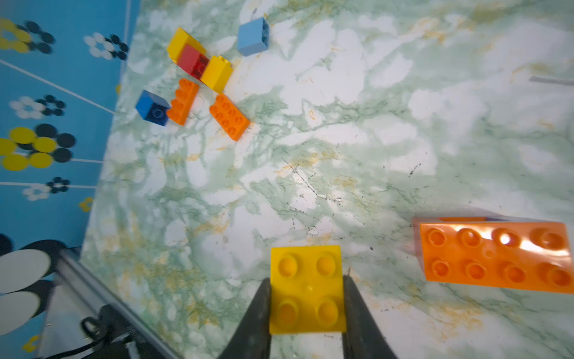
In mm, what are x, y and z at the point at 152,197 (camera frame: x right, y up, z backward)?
(-244, -34, -335)

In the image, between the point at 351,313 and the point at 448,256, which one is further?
the point at 448,256

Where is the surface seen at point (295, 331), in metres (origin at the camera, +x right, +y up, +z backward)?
(-0.001, -0.061, -0.083)

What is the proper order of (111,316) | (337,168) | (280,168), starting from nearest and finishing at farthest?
(337,168) < (280,168) < (111,316)

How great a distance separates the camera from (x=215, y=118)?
0.28 m

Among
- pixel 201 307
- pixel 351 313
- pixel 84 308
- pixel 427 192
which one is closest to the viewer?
pixel 351 313

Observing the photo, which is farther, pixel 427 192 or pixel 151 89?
pixel 151 89

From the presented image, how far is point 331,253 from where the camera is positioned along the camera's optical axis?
93 millimetres

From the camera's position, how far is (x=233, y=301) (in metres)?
0.24

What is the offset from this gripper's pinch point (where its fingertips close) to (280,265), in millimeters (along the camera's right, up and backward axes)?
(-13, 13, 3)

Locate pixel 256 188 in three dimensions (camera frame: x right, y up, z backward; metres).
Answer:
(-0.052, -0.015, -0.250)

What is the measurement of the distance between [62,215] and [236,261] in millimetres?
444

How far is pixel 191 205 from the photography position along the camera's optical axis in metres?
0.29

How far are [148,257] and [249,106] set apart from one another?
0.911ft

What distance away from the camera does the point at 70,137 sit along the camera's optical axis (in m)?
0.40

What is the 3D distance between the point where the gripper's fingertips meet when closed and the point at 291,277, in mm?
14

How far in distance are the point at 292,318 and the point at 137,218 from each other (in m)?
0.38

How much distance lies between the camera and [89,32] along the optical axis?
39.7 centimetres

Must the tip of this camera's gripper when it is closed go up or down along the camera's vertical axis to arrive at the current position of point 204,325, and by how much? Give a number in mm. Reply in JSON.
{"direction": "down", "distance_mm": 129}

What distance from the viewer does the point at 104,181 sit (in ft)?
1.33

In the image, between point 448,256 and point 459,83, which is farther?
point 459,83

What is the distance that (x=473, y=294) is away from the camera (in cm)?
15.6

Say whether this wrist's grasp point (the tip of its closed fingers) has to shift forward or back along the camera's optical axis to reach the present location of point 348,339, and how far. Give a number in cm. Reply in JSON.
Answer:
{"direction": "back", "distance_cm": 1.7}

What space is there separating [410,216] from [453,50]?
0.479 ft

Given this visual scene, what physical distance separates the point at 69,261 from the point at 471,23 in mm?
724

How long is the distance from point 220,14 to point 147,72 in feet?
0.64

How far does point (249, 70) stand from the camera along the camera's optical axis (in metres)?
0.28
